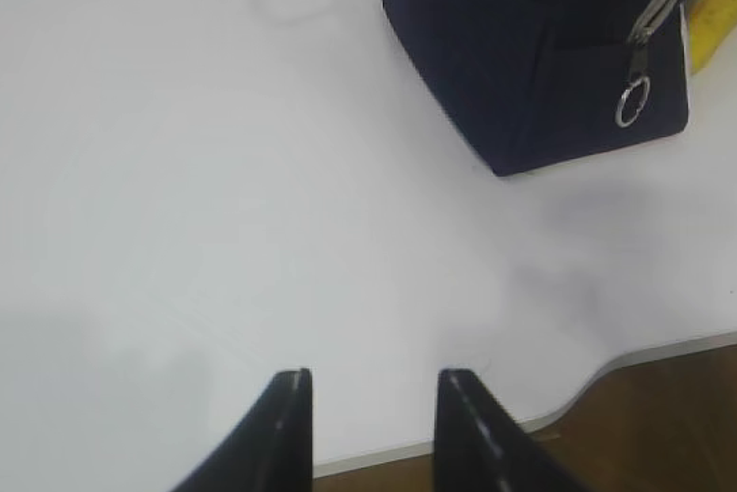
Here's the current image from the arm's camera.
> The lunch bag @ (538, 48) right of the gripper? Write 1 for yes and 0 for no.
1
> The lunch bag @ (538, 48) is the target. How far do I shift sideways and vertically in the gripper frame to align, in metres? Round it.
right by 0.09 metres and up by 0.04 metres
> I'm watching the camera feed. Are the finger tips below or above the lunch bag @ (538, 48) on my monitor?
below
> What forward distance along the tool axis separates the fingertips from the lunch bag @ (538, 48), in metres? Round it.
0.29 metres
